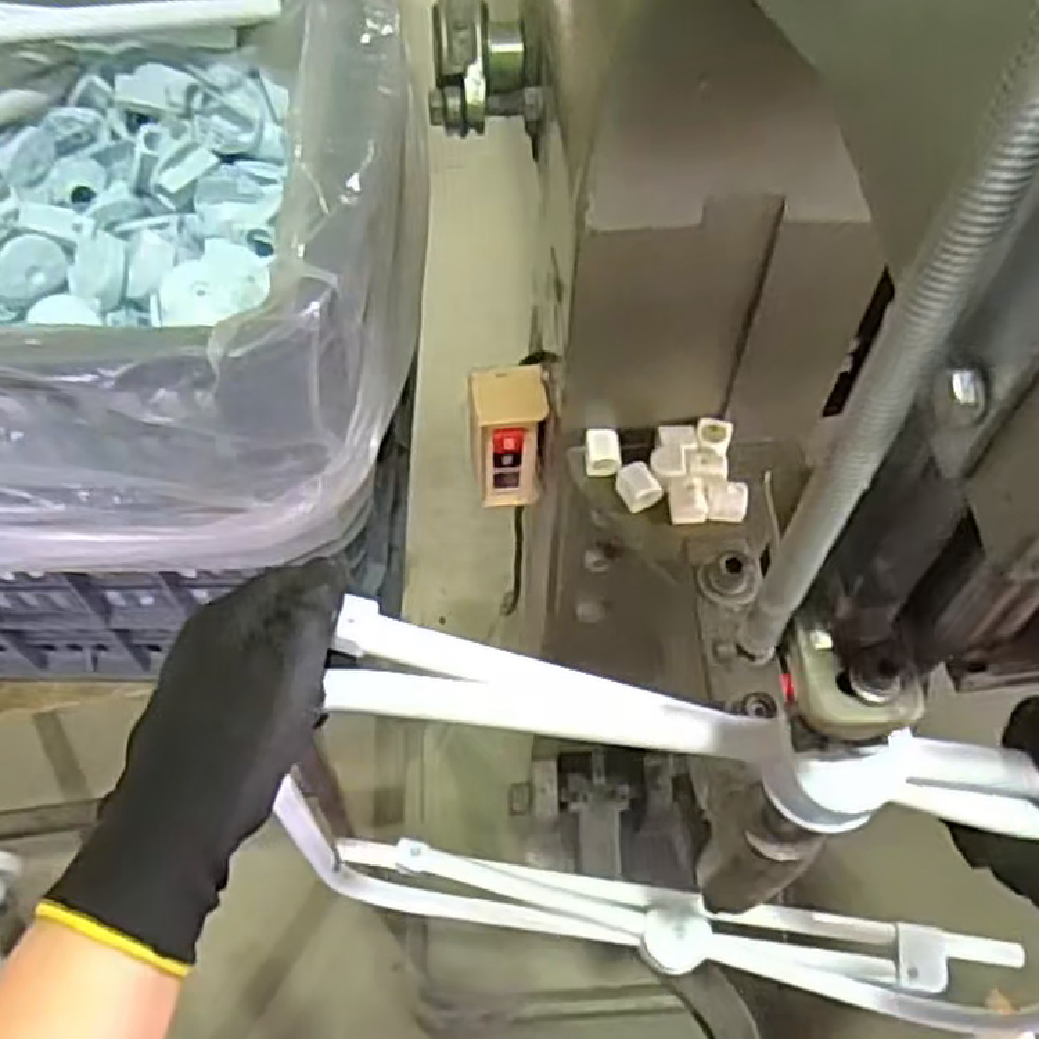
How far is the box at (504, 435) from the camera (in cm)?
72.3
